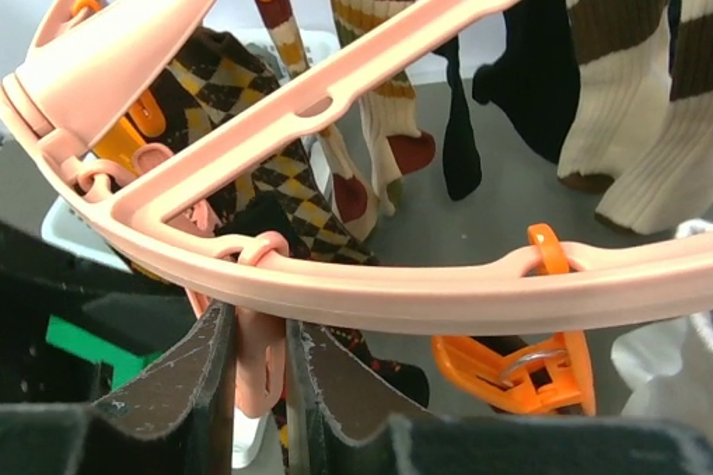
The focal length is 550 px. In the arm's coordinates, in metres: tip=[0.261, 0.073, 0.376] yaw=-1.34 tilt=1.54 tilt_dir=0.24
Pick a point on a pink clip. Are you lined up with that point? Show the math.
Pink clip: pixel (264, 379)
Where the gripper would land if it went straight down: (263, 303)
Offset right in the picture ≈ -0.001 m
Offset up in the picture ≈ -0.019 m
Picture right, in the arm's axes = (cos(yaw), sin(yaw)) = (cos(-1.34), sin(-1.34)) = (0.229, -0.973)
Picture up, in the arm's axes = (-sin(yaw), cos(yaw)) = (0.973, 0.229)
Move = offset right × picture right + offset up × picture up = -0.001 × (0.229, -0.973) + (-0.019) × (0.973, 0.229) = (-0.019, -0.003) m
Goal = tip + move = (0.261, 0.073) + (-0.019, -0.003) = (0.242, 0.070) m
Distance to move = √((-0.019)² + (-0.003)²) = 0.019 m
Lined up (within 0.02 m)? 0.019 < 0.02, so yes
